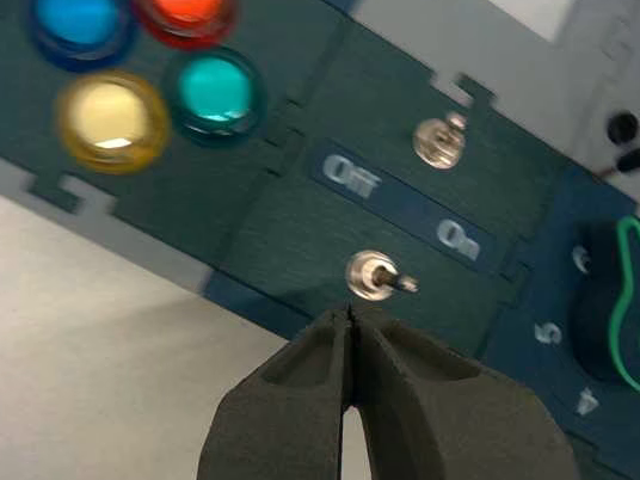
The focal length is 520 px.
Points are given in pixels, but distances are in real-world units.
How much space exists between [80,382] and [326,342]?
0.175m

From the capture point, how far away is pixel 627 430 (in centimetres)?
20.5

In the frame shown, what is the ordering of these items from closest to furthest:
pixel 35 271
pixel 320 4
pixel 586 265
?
pixel 320 4
pixel 586 265
pixel 35 271

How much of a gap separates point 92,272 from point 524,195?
0.191 metres

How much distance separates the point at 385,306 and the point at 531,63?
0.361 feet

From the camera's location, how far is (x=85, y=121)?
0.510 feet

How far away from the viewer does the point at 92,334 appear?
239 mm

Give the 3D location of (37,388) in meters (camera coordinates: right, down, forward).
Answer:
(-0.129, 0.068, 0.234)

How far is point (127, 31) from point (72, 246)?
0.375 feet

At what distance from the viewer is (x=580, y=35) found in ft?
0.671

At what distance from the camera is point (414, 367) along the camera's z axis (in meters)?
0.095

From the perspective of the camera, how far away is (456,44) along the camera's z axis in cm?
19.3

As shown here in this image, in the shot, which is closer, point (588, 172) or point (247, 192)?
point (247, 192)

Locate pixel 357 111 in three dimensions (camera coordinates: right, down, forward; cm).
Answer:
(1.3, -4.6, 18.3)

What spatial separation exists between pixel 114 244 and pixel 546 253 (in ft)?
0.513

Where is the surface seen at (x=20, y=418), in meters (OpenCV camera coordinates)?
(-0.136, 0.081, 0.232)

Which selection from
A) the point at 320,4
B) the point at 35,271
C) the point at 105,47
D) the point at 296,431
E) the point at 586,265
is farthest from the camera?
the point at 35,271

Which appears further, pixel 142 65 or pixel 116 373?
pixel 116 373

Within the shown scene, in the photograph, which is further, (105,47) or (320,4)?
(320,4)

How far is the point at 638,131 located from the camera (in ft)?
0.679

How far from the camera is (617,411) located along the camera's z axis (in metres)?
0.204

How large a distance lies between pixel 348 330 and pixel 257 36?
0.110 meters

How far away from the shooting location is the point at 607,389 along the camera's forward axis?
0.203 m
